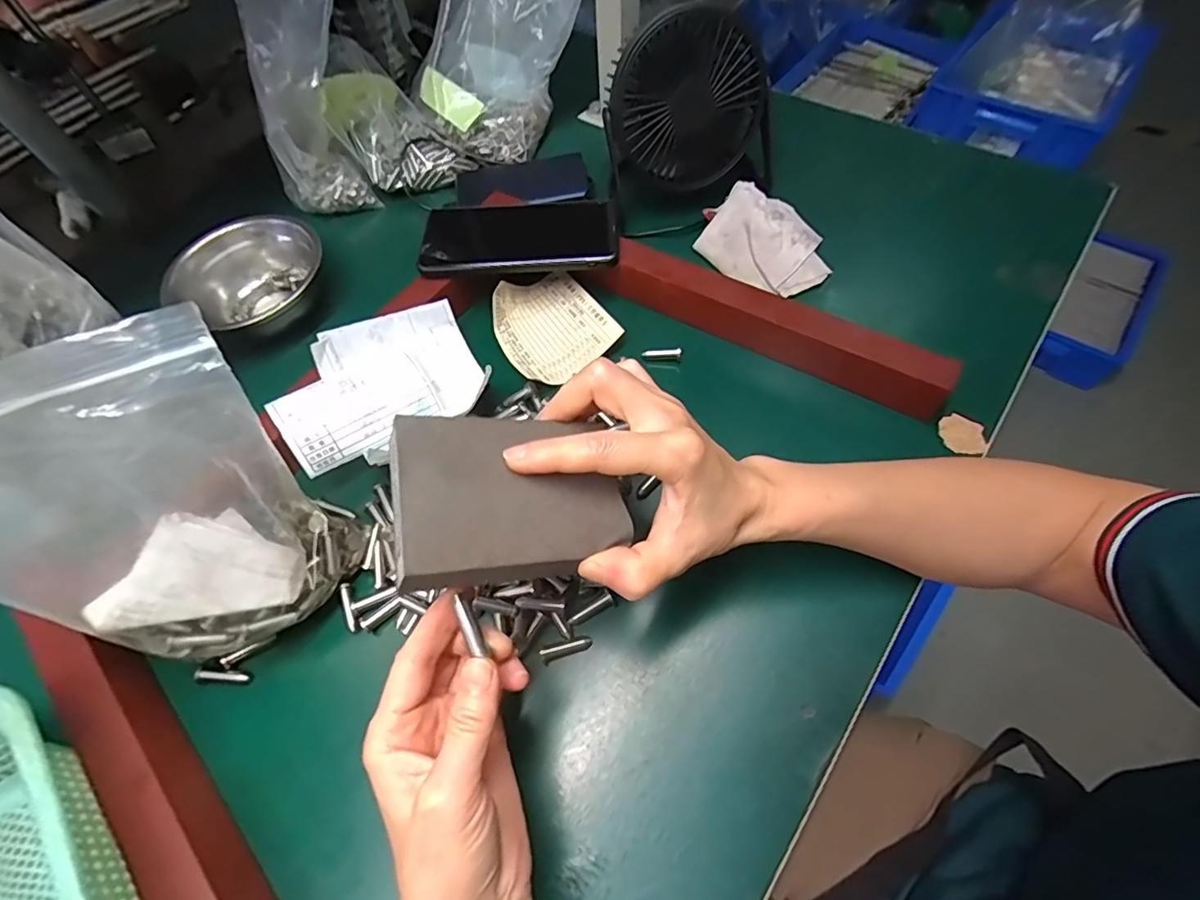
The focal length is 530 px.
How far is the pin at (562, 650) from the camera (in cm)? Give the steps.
Endpoints: (540, 657), (591, 639)
Real size ≈ 3.1 cm
Apparent size = √((591 - 540)² + (657 - 639)²) = 54 px
Distance = focal length × real size / apparent size = 530 × 3.1 / 54 = 30.4 cm
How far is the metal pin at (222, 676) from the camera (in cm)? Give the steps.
Endpoints: (193, 675), (252, 678)
Real size ≈ 3.6 cm
Apparent size = √((252 - 193)² + (678 - 675)²) = 59 px
Distance = focal length × real size / apparent size = 530 × 3.6 / 59 = 32.3 cm
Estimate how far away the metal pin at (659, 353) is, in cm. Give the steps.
Endpoints: (641, 354), (682, 354)
Real size ≈ 3.2 cm
Apparent size = 682 - 641 = 41 px
Distance = focal length × real size / apparent size = 530 × 3.2 / 41 = 41.4 cm
